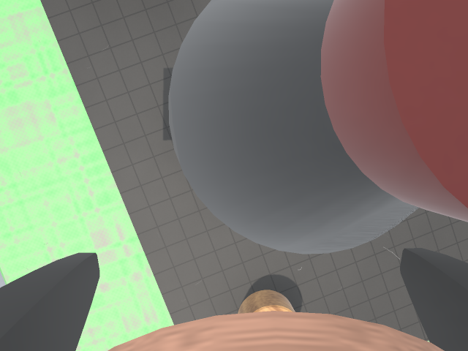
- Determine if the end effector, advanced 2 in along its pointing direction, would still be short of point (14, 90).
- yes
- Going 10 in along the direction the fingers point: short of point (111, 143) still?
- no
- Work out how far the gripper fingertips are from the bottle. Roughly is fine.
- 3 in
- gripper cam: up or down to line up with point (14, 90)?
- up
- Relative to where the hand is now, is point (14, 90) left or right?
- left
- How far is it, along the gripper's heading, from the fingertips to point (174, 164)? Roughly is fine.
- 5 in
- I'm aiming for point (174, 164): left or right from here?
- left
